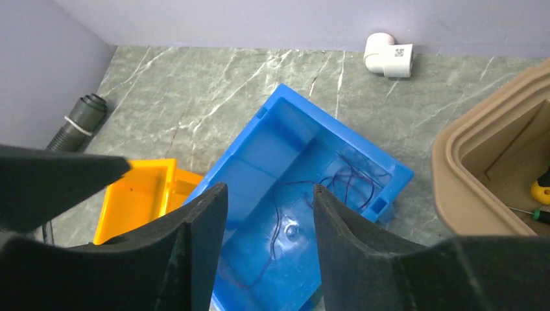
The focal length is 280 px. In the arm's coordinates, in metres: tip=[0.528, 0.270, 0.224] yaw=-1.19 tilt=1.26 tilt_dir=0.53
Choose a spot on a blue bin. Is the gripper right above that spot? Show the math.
Blue bin: pixel (294, 146)
Where the gripper would land: (349, 226)
Offset right in the image ≈ -0.054 m
Offset up in the image ≈ 0.098 m
Image right, in the arm's axes = (cos(yaw), sin(yaw)) = (cos(-1.19), sin(-1.19)) = (0.372, -0.928)
Image up, in the arm's axes = (-sin(yaw), cos(yaw)) = (0.928, 0.372)
Move = offset right × image right + offset up × image up = -0.054 × (0.372, -0.928) + 0.098 × (0.928, 0.372) = (0.071, 0.087) m
Target = tip + move = (0.528, 0.270) + (0.071, 0.087) = (0.599, 0.357) m
Length of the move = √(0.071² + 0.087²) = 0.112 m
Lined up (within 0.02 m)? 0.112 ≥ 0.02, so no
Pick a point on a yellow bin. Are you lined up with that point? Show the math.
Yellow bin: pixel (150, 192)
Where the gripper would land: (349, 226)
Offset right in the image ≈ -0.309 m
Offset up in the image ≈ 0.065 m
Image right, in the arm's axes = (cos(yaw), sin(yaw)) = (cos(-1.19), sin(-1.19)) = (0.372, -0.928)
Image up, in the arm's axes = (-sin(yaw), cos(yaw)) = (0.928, 0.372)
Move = offset right × image right + offset up × image up = -0.309 × (0.372, -0.928) + 0.065 × (0.928, 0.372) = (-0.055, 0.311) m
Target = tip + move = (0.528, 0.270) + (-0.055, 0.311) = (0.473, 0.581) m
Length of the move = √((-0.055)² + 0.311²) = 0.316 m
Lined up (within 0.02 m)? 0.316 ≥ 0.02, so no
